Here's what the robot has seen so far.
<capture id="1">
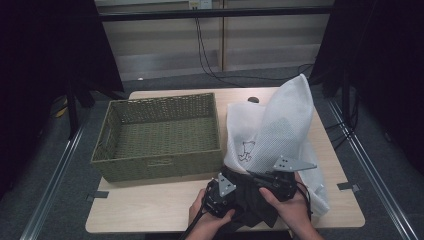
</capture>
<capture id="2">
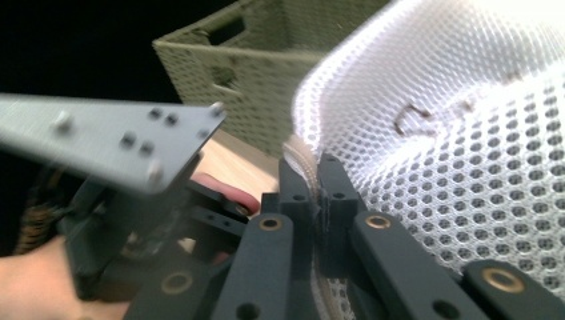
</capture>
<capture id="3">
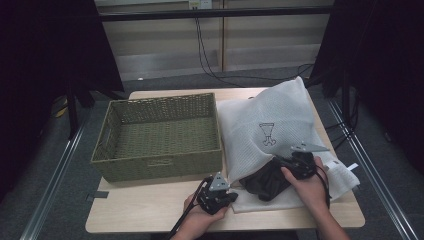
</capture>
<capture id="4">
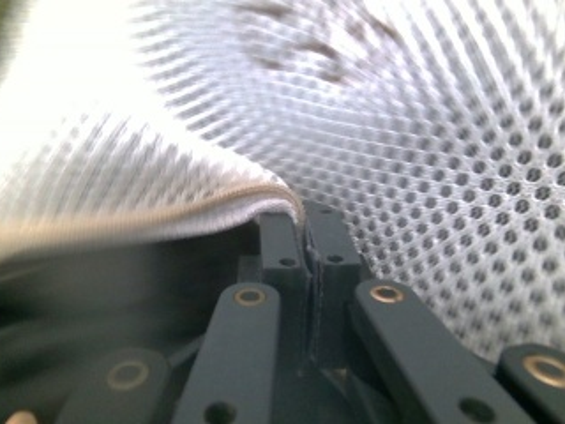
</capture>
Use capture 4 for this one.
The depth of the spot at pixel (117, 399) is 4.9 centimeters.
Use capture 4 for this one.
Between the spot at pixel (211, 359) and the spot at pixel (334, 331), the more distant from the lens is the spot at pixel (334, 331).
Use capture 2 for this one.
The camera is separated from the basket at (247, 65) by 26.6 centimeters.
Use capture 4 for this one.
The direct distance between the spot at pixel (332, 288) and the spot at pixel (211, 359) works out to 3.5 centimeters.
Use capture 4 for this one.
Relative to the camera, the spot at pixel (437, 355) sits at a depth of 5.7 centimeters.
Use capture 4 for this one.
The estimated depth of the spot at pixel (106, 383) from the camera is 5.1 centimeters.
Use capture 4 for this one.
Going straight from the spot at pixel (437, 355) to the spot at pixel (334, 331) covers 3.1 centimeters.
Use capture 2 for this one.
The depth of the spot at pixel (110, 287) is 12.2 centimeters.
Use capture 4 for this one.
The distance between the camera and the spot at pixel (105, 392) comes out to 5.0 centimeters.
